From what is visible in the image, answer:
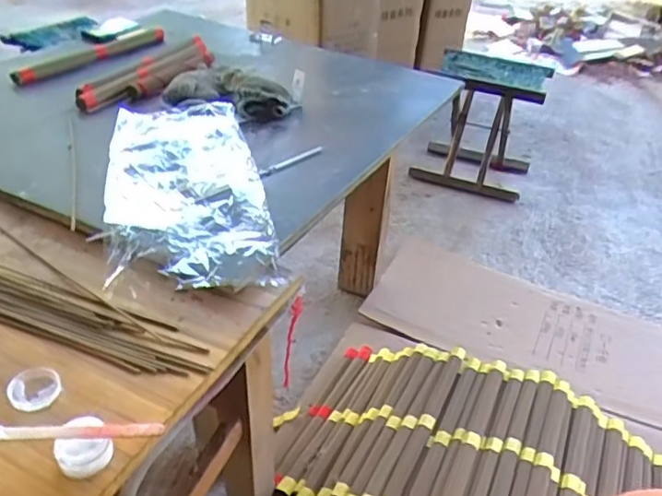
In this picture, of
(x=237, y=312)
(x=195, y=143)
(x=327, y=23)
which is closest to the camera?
(x=237, y=312)

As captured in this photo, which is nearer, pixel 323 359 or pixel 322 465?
pixel 322 465

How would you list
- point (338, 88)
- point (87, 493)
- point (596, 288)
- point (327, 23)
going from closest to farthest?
point (87, 493)
point (338, 88)
point (596, 288)
point (327, 23)

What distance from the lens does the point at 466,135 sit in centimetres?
185.0

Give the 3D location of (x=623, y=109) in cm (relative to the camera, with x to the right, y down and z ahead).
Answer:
(103.9, -49.2, 211.8)

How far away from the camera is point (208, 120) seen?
0.816 m

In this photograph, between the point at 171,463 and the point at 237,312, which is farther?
the point at 171,463

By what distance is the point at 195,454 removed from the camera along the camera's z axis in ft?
3.054

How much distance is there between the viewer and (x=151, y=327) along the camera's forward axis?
0.536 meters

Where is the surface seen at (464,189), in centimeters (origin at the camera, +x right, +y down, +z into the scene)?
(37.4, -16.4, 167.4)

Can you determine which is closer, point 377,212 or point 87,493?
point 87,493

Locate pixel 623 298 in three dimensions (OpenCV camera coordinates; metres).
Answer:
(0.622, 0.107, 1.269)

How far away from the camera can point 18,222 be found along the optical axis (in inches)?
25.88

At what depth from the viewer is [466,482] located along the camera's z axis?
0.773 metres

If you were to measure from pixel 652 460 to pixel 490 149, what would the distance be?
3.446ft

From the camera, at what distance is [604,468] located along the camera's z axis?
2.786 ft

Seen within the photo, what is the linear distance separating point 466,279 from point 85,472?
993 mm

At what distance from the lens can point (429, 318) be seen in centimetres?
116.2

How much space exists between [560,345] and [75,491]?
949 mm

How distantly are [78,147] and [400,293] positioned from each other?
0.691 metres

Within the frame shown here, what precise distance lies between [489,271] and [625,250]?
0.350 metres

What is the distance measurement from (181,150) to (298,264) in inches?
24.75

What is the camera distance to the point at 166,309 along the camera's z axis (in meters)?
0.562
